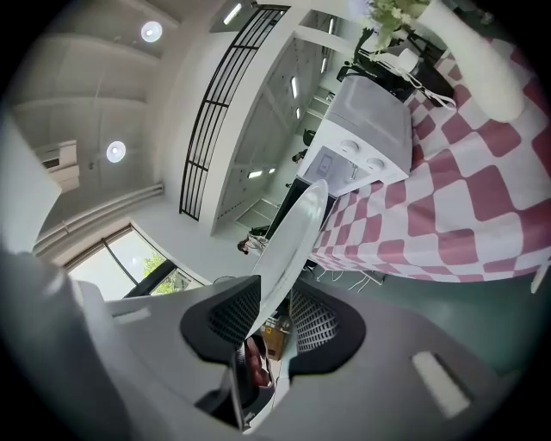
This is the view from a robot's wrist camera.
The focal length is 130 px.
(1) Please verify whether the lens is less than 2 m from pixel (244, 134).
Solution: No
(2) What's the range from the camera to pixel (386, 211)? Tell me briefly.
Solution: 0.3 m.
(3) How far into the scene is pixel (156, 253), counting from the camera? Tell me briefly.
Solution: Depth: 2.6 m.
(4) Report the point-to-point distance between pixel (156, 253) and pixel (386, 211). Tell me briefly.
Solution: Roughly 4.2 m in a straight line.
(5) What depth does the camera see pixel (181, 131) at? Tell me briefly.
Solution: Pixel (181, 131) sits about 2.4 m away.
(6) Depth reading at pixel (211, 221)? Tell me briefly.
Solution: Maybe 3.1 m.
